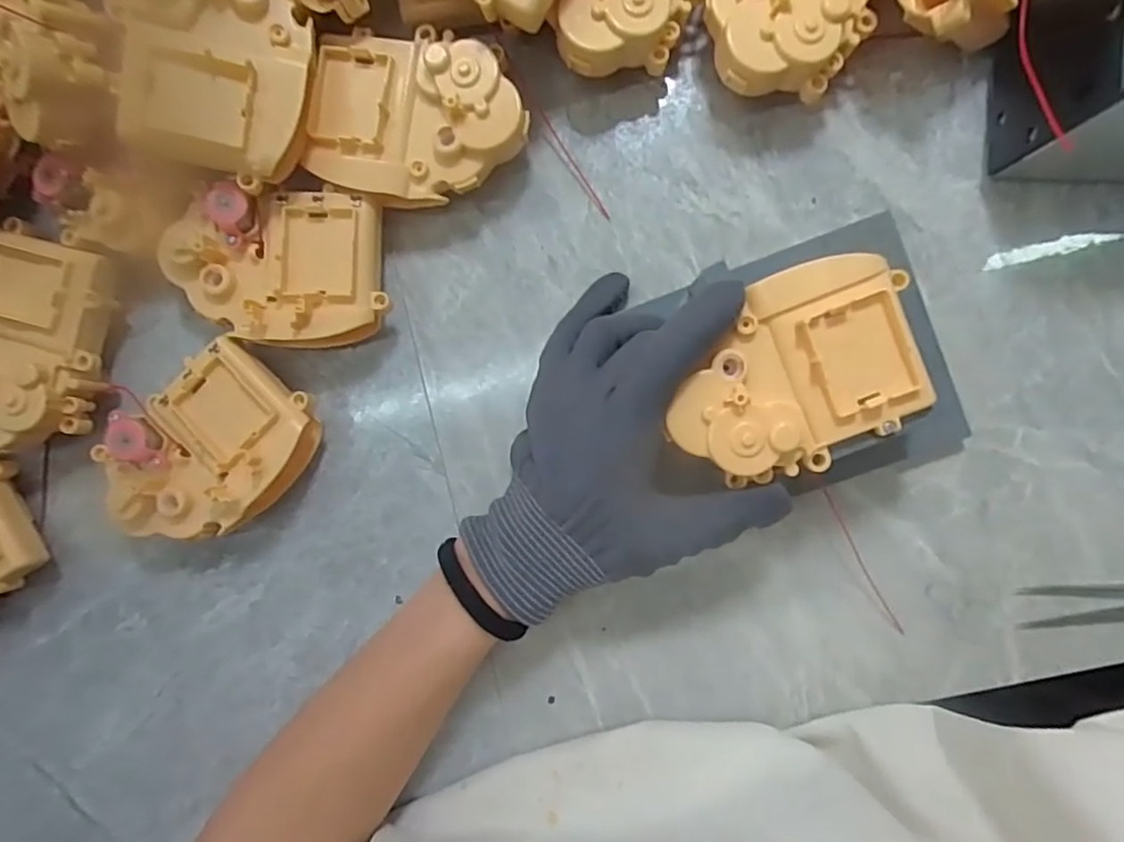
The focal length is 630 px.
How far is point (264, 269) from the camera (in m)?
0.277
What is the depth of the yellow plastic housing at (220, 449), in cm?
29.7
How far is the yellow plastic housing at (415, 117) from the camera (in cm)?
29.0
